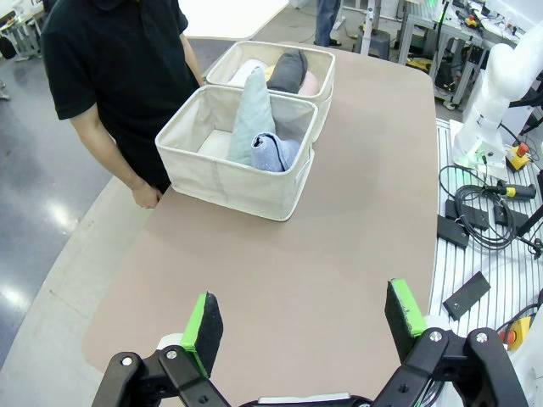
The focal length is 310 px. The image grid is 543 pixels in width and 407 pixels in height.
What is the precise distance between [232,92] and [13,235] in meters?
2.006

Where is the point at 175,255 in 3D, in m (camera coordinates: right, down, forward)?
(-0.185, 0.096, 0.576)

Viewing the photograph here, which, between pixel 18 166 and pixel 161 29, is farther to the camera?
pixel 18 166

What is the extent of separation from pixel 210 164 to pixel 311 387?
1.379 feet

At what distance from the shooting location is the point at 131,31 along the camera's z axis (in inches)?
22.07

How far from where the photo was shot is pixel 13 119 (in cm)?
241.5

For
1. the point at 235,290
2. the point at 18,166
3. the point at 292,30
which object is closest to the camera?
the point at 235,290

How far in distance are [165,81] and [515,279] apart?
1092 mm

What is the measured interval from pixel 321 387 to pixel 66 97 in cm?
77.0

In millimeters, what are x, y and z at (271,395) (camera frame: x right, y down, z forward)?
(2, 305, 433)

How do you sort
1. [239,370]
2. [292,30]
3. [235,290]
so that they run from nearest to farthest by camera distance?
[239,370] < [235,290] < [292,30]

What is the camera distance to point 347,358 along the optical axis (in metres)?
0.464

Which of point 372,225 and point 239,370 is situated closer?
point 239,370

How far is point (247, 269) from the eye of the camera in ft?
1.841

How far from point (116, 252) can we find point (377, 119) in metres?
1.436

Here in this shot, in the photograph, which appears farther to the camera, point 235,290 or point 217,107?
point 217,107

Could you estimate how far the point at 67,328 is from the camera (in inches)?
49.97

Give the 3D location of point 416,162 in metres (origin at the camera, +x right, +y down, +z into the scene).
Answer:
(0.363, -0.110, 0.701)

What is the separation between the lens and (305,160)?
23.75 inches

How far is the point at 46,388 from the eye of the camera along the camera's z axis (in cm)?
107.0

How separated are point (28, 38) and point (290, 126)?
5159 millimetres

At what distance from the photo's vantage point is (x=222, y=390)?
440mm

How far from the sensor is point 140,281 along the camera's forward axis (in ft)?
1.793
